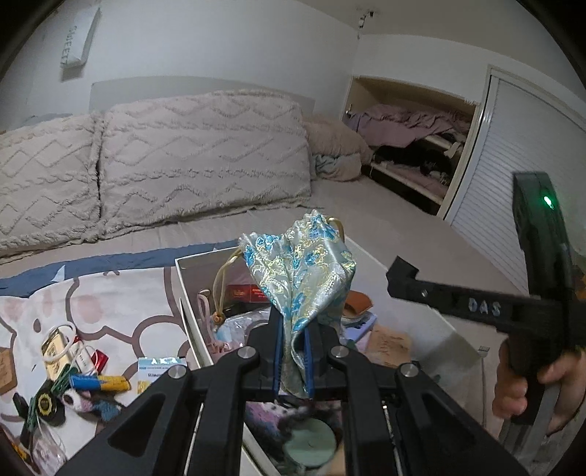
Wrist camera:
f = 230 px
A string stretched from the point at (x=332, y=343) to the point at (x=220, y=83) would measure 110.7 cm.
The brocade pouch at (x=300, y=278) sits 11.7 cm from the camera.
Measured from the camera, the point at (x=392, y=136) is 94.7 cm away.
The point at (x=171, y=337) appears at a camera distance of 25.8 cm.
The point at (x=220, y=83) sits 77.4 cm from the camera.
